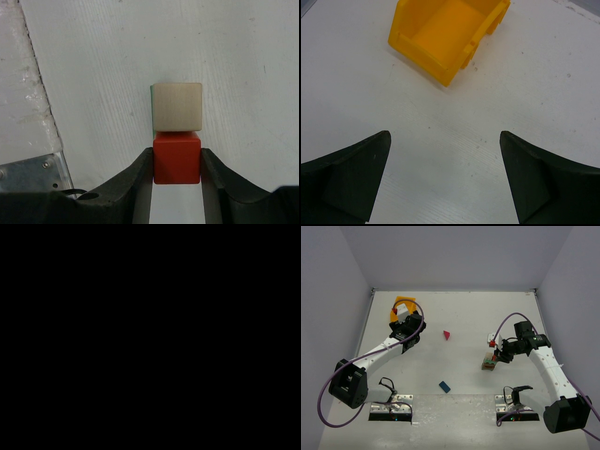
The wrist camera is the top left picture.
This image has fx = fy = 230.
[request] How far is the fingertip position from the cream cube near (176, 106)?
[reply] around 3 centimeters
